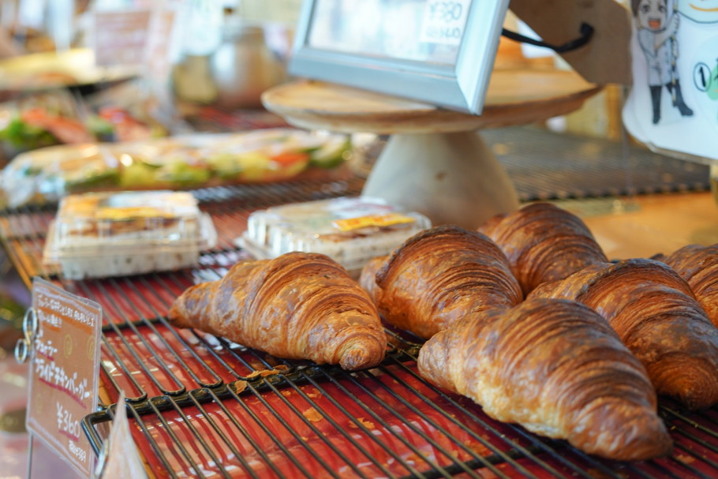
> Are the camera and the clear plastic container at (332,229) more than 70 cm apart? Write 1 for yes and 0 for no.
1
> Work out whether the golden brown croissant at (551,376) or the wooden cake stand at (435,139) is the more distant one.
wooden cake stand
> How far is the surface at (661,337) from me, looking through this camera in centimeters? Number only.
66.7
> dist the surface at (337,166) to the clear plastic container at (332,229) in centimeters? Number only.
33.6
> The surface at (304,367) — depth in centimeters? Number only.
74.2
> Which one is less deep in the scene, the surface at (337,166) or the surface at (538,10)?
surface at (538,10)
